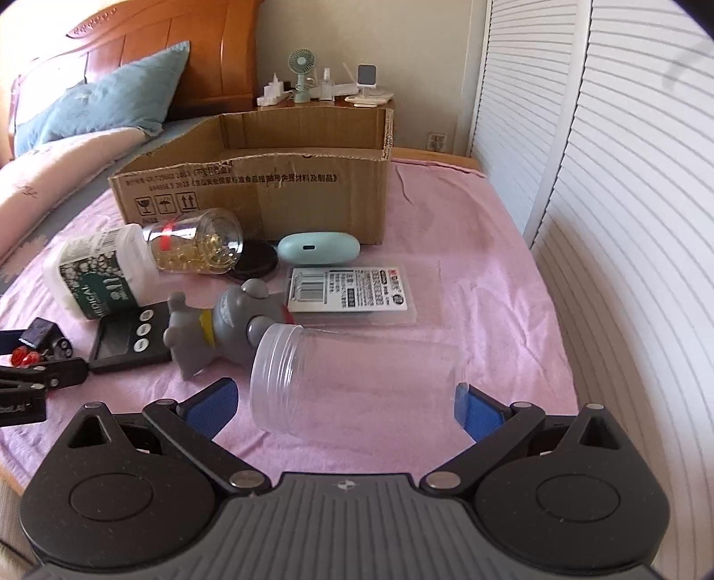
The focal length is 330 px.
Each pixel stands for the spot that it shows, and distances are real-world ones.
what is distance between the point at (314, 421) and the point at (342, 390)
A rough figure will do. Spell it out.
=> Twenty-four millimetres.
Compare the depth of the point at (151, 178) and the point at (314, 421). Which is farther?
=> The point at (151, 178).
Would the point at (421, 402) be more than 80 millimetres from the camera in this shot? Answer yes or no.
=> Yes.
